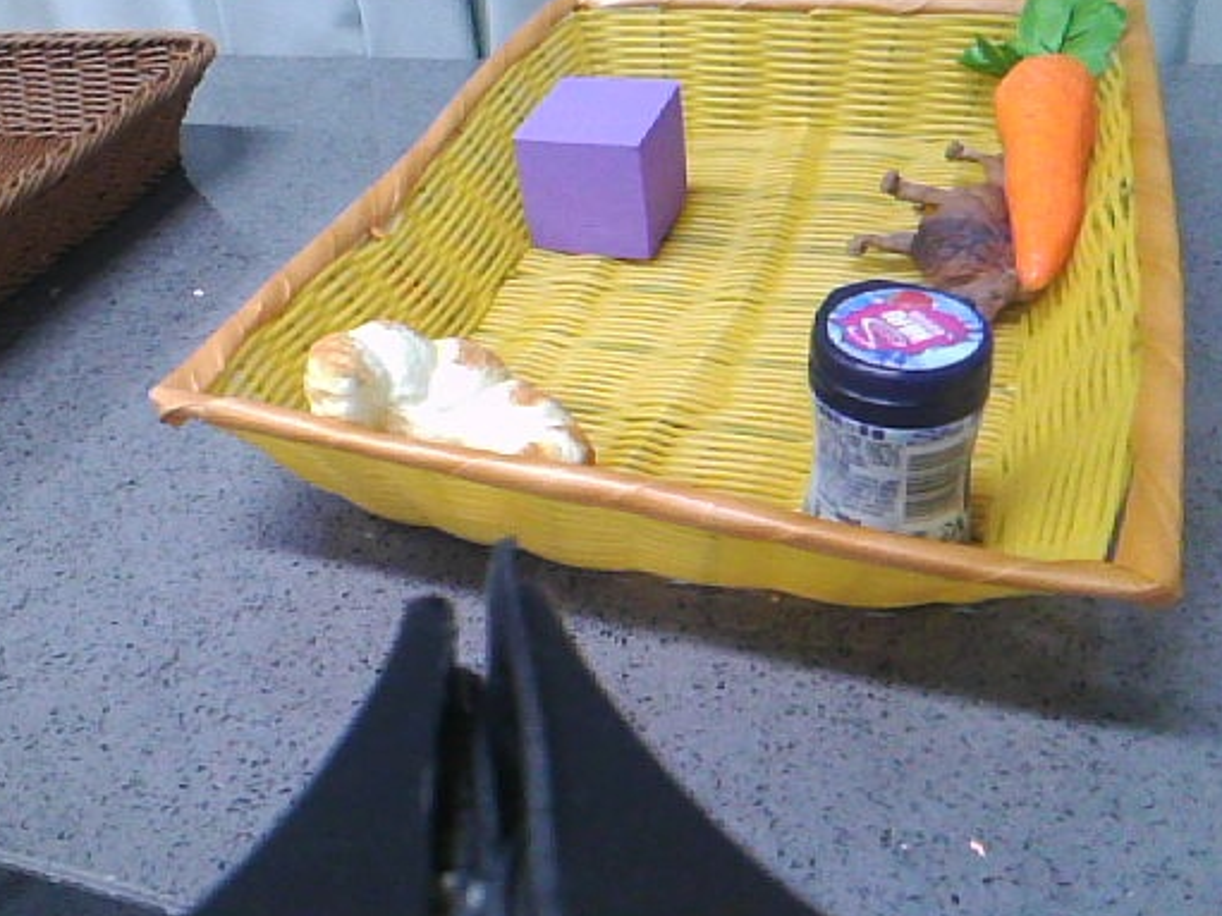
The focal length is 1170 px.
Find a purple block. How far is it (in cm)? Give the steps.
Position in the image: (599, 163)
Opposite edges: (600, 77), (600, 254)
Size in pixels = 254 - 77 = 177 px
Real size ≈ 8.3 cm
Depth = focal length × real size / size in pixels = 1170 × 8.3 / 177 = 54.9 cm
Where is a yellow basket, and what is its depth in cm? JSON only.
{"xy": [393, 462], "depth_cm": 34.6}
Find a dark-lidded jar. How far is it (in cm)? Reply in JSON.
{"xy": [897, 410], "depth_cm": 31.9}
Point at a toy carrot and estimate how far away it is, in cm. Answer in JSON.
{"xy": [1046, 149], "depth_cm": 46.9}
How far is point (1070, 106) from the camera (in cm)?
48.2
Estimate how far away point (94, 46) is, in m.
0.711
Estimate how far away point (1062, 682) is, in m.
0.329
